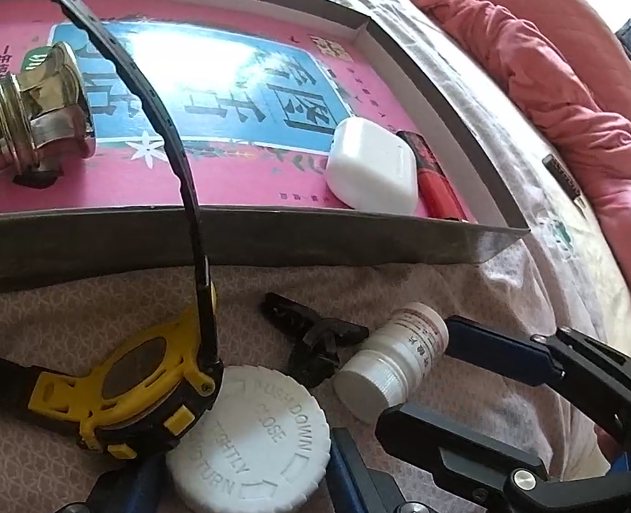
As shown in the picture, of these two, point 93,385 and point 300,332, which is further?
point 300,332

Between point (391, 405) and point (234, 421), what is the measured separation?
0.181ft

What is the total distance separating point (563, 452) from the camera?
0.618 ft

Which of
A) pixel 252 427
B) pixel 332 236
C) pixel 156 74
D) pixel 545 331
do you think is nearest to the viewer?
pixel 252 427

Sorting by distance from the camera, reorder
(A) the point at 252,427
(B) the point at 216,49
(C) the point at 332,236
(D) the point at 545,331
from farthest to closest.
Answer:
(D) the point at 545,331
(B) the point at 216,49
(C) the point at 332,236
(A) the point at 252,427

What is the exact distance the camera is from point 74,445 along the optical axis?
8.0cm

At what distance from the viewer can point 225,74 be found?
19.1cm

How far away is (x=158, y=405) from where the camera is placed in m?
0.080

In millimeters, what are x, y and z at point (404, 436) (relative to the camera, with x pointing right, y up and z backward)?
(29, -53, -109)

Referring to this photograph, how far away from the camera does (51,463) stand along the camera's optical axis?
0.074 metres

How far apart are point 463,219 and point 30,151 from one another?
0.655 ft

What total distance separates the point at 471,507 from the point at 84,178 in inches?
8.01

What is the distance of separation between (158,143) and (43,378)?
0.321ft

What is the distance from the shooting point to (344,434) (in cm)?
10.7

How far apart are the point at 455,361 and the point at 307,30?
0.262 m

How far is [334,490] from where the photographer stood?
0.305 feet

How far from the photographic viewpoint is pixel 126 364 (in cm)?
9.1

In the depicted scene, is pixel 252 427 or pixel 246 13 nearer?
pixel 252 427

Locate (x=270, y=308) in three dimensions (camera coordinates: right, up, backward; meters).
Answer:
(-0.015, -0.018, -0.136)

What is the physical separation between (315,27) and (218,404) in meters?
0.302

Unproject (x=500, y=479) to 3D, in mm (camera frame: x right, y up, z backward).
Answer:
(55, -58, -89)

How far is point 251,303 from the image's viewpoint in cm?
13.2

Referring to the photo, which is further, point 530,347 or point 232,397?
point 530,347
